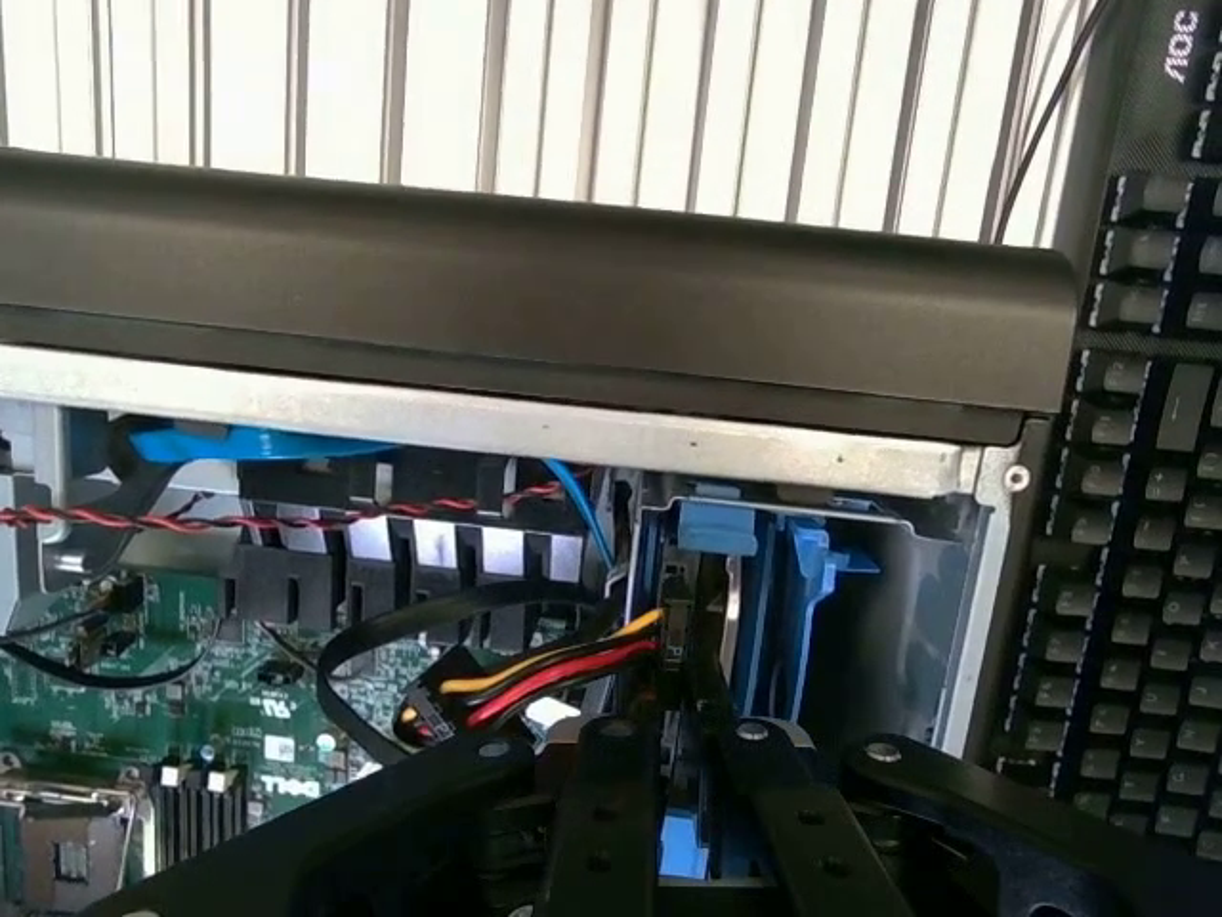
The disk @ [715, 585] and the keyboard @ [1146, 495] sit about 207 mm from each other.
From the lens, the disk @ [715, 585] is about 170 mm away.
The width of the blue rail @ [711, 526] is 10 mm.
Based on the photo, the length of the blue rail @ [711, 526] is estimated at 17 mm.
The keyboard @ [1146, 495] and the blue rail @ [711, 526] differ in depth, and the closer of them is the blue rail.
